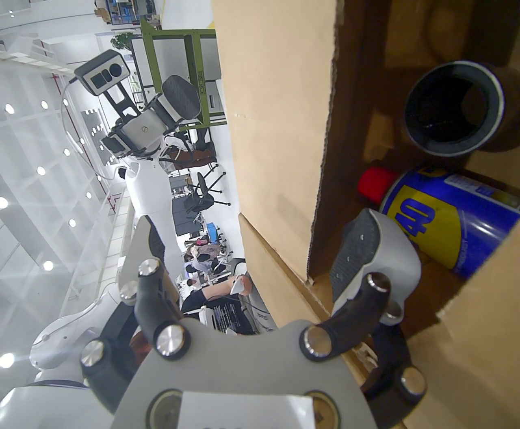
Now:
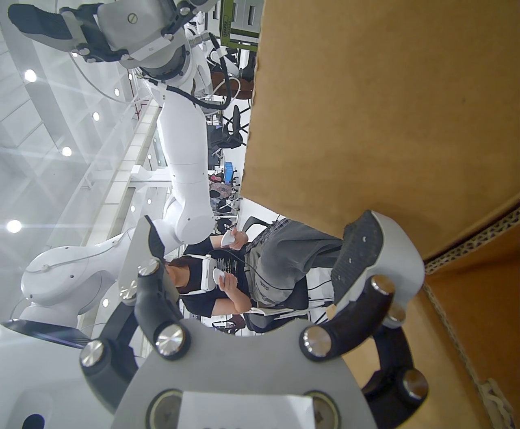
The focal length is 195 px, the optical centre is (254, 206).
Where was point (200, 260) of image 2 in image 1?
[197, 314]
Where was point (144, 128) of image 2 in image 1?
[122, 219]
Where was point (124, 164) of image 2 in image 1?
[109, 260]
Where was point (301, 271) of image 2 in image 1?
hidden
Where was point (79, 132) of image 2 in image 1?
[57, 243]
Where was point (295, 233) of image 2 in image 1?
hidden
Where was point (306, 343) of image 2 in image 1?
on the gripper
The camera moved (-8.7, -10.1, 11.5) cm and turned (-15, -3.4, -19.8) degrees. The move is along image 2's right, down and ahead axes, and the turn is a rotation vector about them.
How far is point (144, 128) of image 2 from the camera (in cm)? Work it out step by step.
Same point in image 1: (122, 219)
Lens distortion: small
Without the rotation = (122, 219) rotated by (15, 3.4, 19.8) degrees = (145, 124)
Disparity in y = 124 - 128 = -4 px, too small to triangulate
Estimated depth ≈ 574.8 cm
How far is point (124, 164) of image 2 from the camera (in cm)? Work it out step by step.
Same point in image 1: (109, 260)
Lens distortion: small
Without the rotation = (109, 260) rotated by (15, 3.4, 19.8) degrees = (126, 160)
Disparity in y = 160 - 164 = -4 px, too small to triangulate
Estimated depth ≈ 535.1 cm
